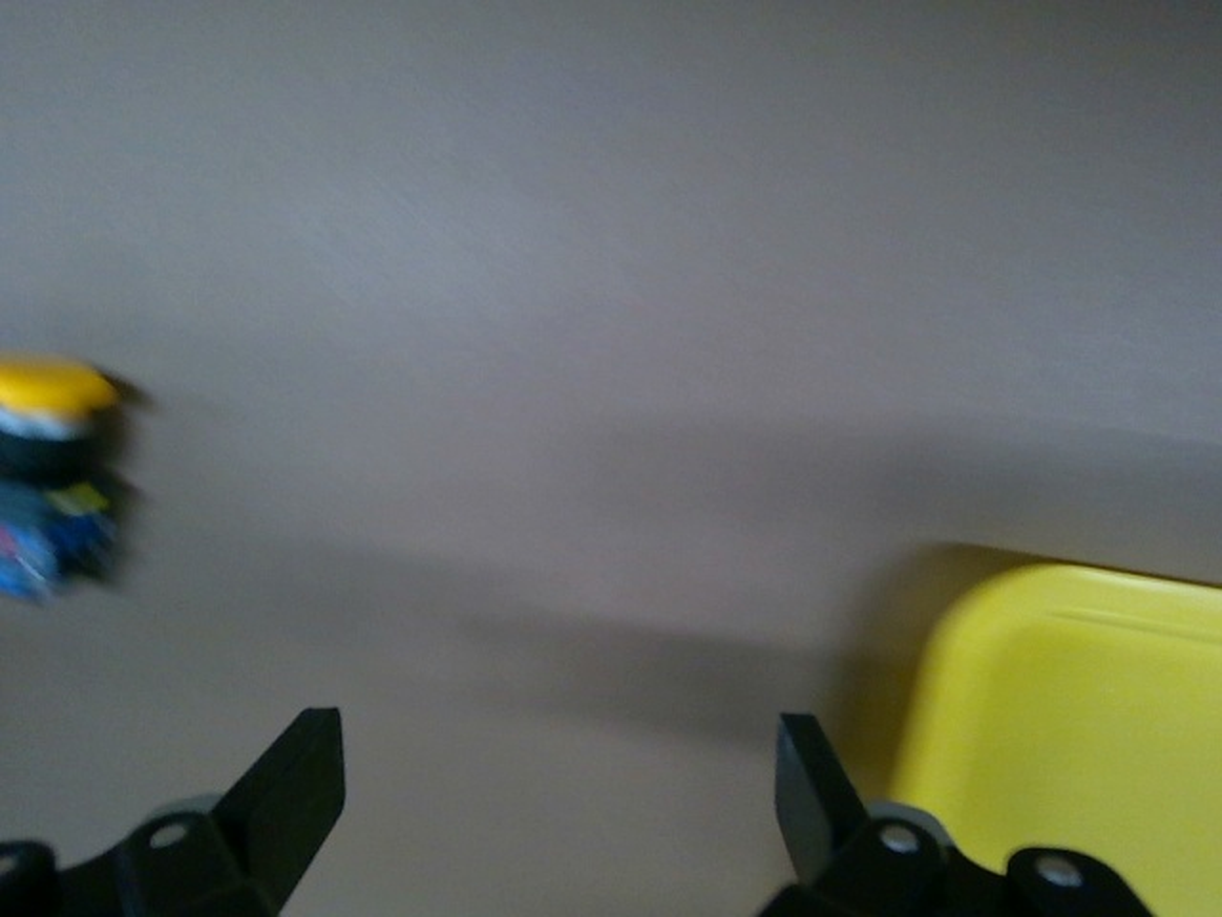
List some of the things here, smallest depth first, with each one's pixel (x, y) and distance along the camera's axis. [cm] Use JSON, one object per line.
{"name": "yellow plastic tray", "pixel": [1054, 705], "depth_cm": 25.0}
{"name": "small toy figure", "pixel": [56, 495], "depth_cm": 25.1}

